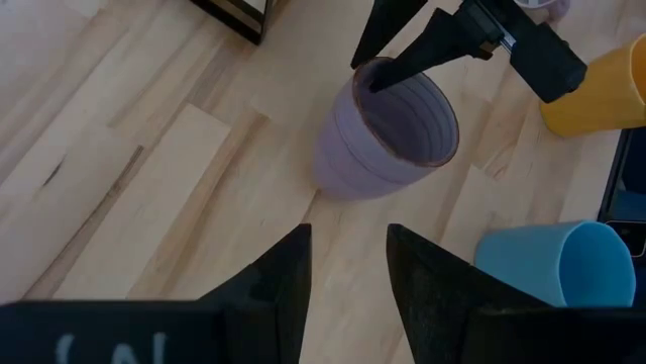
What's the remaining forward stroke to the ribbed lavender mug at (389, 115)?
a: 0.15 m
b: 0.30 m
c: 0.08 m
=> a
Say how far the tool tip is from the pale blue-grey mug at (593, 274).
a: 0.31 m
b: 0.03 m
c: 0.06 m
d: 0.14 m
=> a
For this frame, decide whether the end effector is aligned with the ribbed lavender mug at (389, 115) to within 0.02 m.
a: Yes
b: No
=> b
